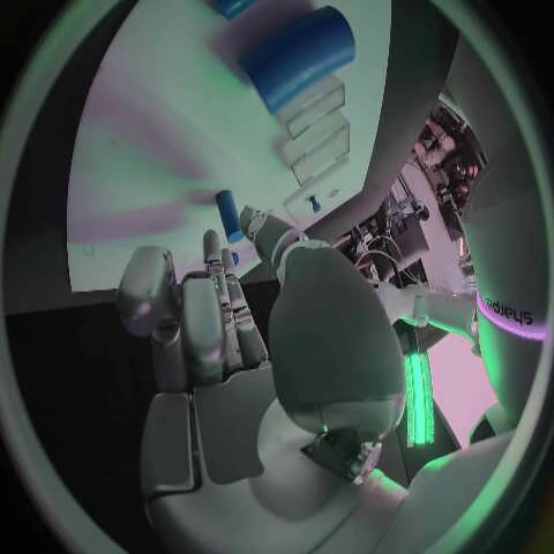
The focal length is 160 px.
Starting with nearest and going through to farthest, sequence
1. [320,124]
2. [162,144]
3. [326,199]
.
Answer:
[162,144] < [320,124] < [326,199]

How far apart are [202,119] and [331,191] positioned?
0.757 ft

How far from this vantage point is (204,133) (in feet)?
0.283

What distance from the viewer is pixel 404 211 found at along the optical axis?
3.712 ft

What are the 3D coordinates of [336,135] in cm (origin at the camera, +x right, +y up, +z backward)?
(6.1, 10.8, -11.9)

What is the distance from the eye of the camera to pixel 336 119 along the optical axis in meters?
0.105

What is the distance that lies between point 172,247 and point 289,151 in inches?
6.47

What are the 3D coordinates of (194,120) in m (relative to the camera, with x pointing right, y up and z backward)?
(-0.053, 0.082, -0.074)

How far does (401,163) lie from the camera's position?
272 millimetres

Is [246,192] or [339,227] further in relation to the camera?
[339,227]

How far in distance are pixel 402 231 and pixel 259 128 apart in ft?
5.406

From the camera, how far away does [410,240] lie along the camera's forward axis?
1.112 m

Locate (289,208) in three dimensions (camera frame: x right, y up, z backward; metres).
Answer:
(0.025, 0.086, -0.238)

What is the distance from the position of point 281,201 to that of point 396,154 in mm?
276

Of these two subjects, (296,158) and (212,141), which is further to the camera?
(296,158)

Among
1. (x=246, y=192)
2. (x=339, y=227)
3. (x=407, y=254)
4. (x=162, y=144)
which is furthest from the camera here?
(x=407, y=254)

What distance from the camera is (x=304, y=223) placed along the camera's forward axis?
33.0 centimetres

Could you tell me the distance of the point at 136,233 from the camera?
0.118 meters

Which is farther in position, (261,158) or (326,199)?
(326,199)

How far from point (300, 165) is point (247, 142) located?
0.057 m

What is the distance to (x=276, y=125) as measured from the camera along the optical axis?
0.353ft

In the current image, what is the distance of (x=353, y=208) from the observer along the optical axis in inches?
16.25
